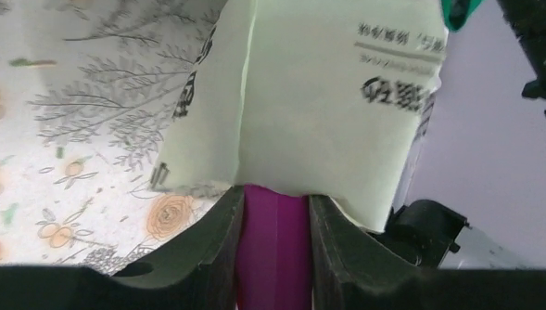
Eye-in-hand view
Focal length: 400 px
- Is the point at <453, 149> more distant from the camera than 50 in? Answer yes or no.
- No.
- Which is nearer to the camera, would you say: the point at <127, 207> or the point at <264, 107>? Answer in a sentence.
- Between the point at <127, 207> and the point at <264, 107>, the one closer to the camera is the point at <264, 107>.
- Tell me how far into the scene the point at <482, 171> sits, measured from the camera. Answer in a sentence.
- From the viewpoint of this photo, the point at <482, 171> is 28.3 in away.
